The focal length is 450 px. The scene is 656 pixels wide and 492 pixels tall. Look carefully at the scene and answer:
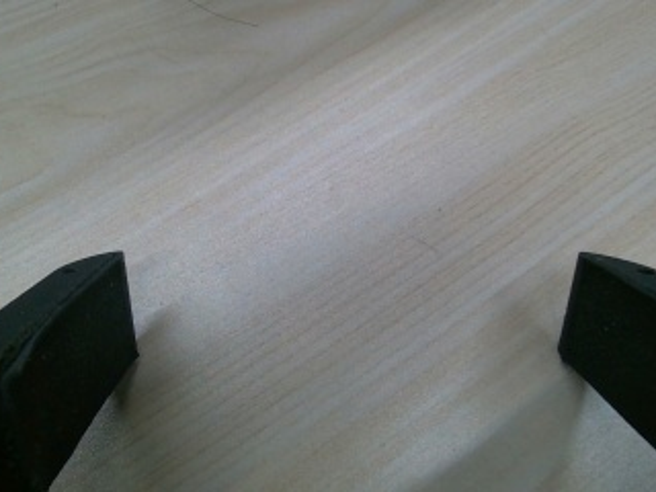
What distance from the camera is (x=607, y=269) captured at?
0.255 ft

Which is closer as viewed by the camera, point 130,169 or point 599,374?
point 599,374

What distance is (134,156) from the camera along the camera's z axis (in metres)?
0.117

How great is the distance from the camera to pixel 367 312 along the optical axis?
0.334 ft

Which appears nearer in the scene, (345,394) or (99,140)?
(345,394)

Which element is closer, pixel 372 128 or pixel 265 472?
pixel 265 472

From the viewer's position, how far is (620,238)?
0.114 metres

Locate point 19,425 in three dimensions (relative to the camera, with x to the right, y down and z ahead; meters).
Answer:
(-0.039, 0.023, 0.054)

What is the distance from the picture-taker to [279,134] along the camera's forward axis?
12.2 cm

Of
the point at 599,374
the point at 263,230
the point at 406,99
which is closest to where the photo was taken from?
the point at 599,374

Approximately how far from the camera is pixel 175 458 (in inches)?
3.39

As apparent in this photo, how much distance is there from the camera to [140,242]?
0.106 metres

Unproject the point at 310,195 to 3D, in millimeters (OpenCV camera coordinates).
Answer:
(-5, -13, 114)

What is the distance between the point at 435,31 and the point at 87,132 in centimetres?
11.0

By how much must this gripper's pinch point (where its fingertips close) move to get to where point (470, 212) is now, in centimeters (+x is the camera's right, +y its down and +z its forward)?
(3.2, -1.5, 0.2)

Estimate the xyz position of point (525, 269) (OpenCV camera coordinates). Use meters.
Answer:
(0.047, 0.006, 0.109)

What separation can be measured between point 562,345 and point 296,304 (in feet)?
0.194

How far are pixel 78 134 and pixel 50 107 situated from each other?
0.047ft

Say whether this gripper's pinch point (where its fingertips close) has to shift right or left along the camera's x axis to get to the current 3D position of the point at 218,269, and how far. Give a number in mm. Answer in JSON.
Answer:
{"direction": "left", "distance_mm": 30}

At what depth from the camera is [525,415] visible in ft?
0.308

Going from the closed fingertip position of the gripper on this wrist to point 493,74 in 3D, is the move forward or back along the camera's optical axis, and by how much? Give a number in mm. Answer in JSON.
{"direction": "forward", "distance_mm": 23}

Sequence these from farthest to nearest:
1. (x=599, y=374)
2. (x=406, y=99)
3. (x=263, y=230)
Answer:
(x=406, y=99) > (x=263, y=230) > (x=599, y=374)

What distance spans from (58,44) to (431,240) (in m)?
0.129

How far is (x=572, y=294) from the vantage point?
85 millimetres

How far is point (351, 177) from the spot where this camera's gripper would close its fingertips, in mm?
25

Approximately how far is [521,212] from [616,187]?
2.8cm

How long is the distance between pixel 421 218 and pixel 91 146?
9.1cm
